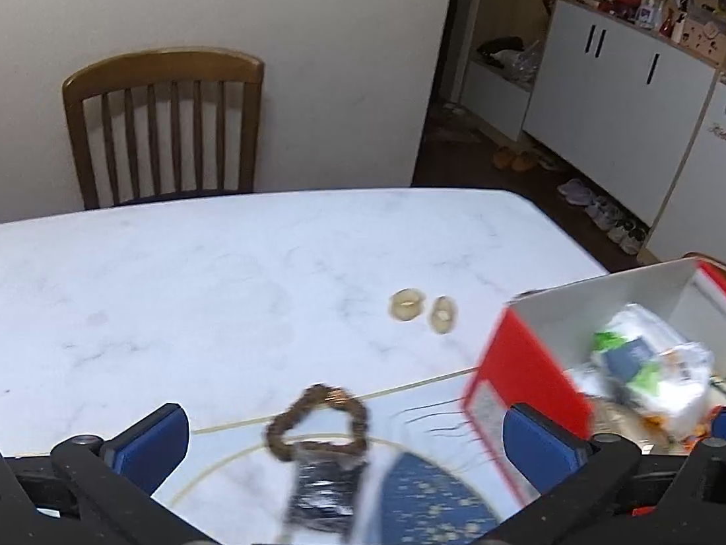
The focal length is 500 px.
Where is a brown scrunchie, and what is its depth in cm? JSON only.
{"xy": [317, 396], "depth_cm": 34.8}
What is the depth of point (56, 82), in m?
0.89
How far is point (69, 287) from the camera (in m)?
0.41
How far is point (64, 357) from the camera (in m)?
0.35
